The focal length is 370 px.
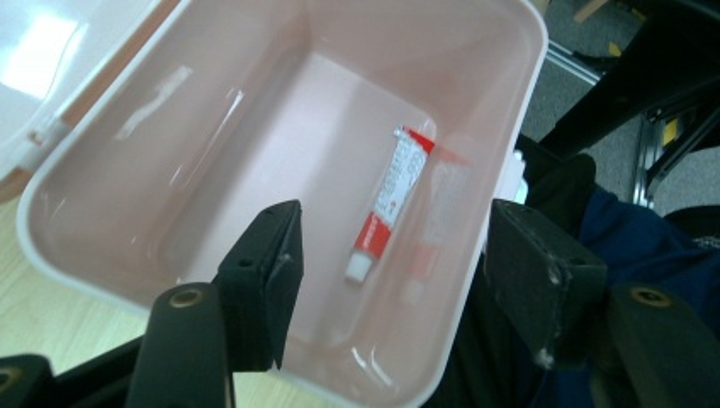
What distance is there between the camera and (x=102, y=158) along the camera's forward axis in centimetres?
15.5

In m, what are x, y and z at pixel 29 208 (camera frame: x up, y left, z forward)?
(-0.001, 0.107, 0.118)

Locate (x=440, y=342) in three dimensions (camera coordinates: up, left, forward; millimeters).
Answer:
(-55, -32, 147)

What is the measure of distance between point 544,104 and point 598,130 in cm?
81.1

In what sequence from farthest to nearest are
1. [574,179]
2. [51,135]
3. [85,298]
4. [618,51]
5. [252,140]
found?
1. [618,51]
2. [574,179]
3. [252,140]
4. [85,298]
5. [51,135]

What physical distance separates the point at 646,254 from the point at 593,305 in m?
0.372

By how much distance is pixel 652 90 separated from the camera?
40.8cm

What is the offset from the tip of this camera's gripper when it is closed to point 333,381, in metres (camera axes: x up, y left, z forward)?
(-0.060, 0.020, 0.026)

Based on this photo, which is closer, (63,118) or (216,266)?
(63,118)

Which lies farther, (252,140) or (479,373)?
(479,373)

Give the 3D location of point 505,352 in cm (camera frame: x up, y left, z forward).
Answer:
(-14.3, -14.0, 35.4)

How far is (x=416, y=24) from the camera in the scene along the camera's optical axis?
24.4 centimetres

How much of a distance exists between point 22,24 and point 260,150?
0.567ft

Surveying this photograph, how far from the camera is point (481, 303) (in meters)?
0.360

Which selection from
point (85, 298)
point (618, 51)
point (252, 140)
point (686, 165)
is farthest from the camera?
point (618, 51)

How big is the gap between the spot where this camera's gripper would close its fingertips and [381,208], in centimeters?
15.4

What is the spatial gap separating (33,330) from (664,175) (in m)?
1.524

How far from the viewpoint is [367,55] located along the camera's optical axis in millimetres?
287

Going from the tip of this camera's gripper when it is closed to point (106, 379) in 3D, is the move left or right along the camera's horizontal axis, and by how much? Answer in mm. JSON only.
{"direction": "left", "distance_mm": 53}

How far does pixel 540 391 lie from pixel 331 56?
344 millimetres

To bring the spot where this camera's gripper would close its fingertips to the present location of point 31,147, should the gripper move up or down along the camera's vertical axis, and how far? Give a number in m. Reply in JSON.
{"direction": "up", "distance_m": 0.027}

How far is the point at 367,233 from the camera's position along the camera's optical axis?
26.0 cm

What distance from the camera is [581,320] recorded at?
7.2 cm

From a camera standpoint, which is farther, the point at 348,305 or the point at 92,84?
the point at 348,305

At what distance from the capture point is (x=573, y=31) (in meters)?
1.351

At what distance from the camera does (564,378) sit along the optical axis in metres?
0.318

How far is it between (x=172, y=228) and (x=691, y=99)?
1.547 metres
